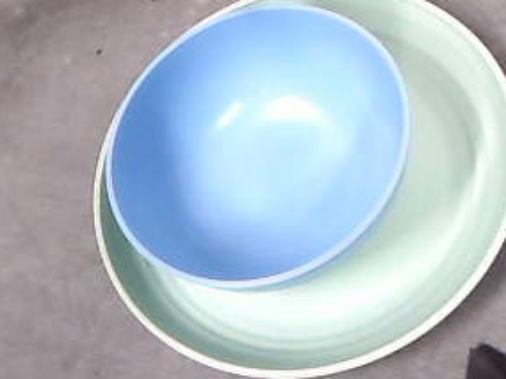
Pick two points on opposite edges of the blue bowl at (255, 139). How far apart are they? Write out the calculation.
Real span ≈ 13.1 cm
Opposite edges: (111, 146), (407, 146)
Span in the image = 407 - 111 = 296 px
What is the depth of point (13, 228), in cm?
44.4
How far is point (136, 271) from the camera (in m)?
0.388
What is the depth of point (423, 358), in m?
0.338
